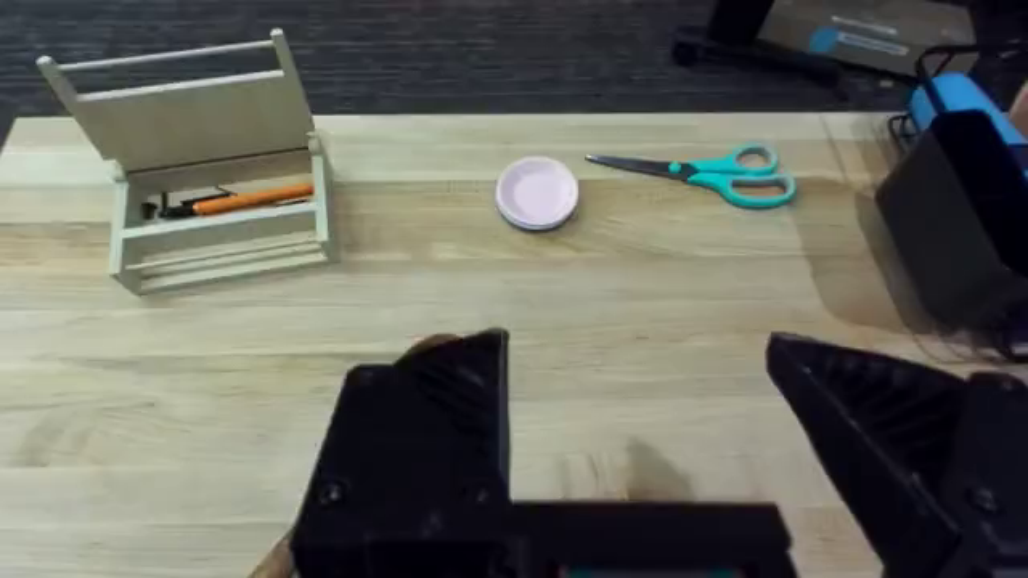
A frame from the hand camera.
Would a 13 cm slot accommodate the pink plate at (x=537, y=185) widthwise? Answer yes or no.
yes
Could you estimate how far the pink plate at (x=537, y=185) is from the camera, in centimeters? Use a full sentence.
From the viewpoint of this photo, the pink plate at (x=537, y=185) is 58.7 cm away.
